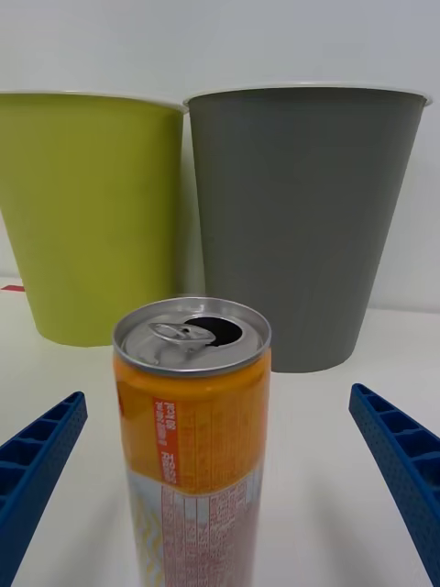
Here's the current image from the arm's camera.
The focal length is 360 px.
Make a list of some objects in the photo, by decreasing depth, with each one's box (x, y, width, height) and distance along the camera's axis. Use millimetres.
1. yellow-green trash bin: [0, 93, 184, 253]; 300 mm
2. gray trash bin: [187, 84, 243, 288]; 256 mm
3. orange soda can: [114, 297, 156, 290]; 96 mm

